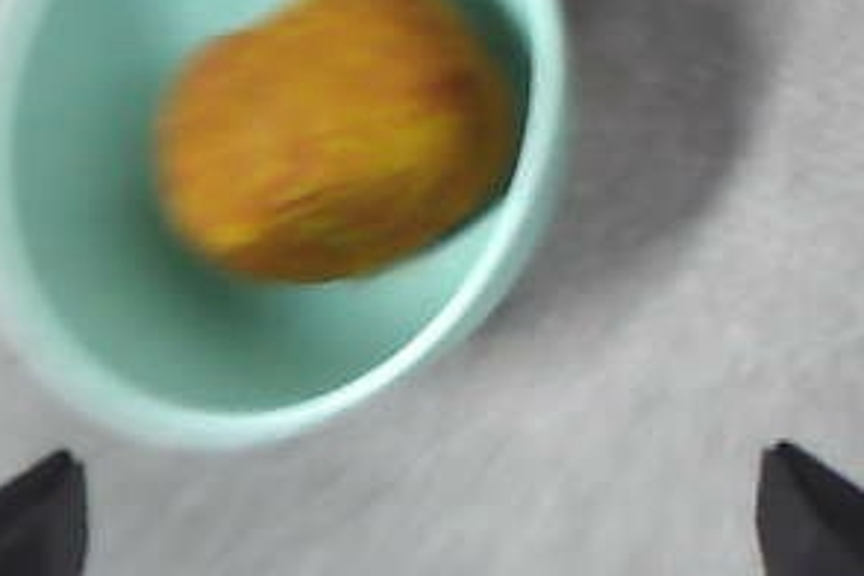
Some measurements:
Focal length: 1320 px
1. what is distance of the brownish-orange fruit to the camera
Maybe 9.6 inches.
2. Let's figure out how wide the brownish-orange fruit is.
About 2.8 inches, judging by the image.
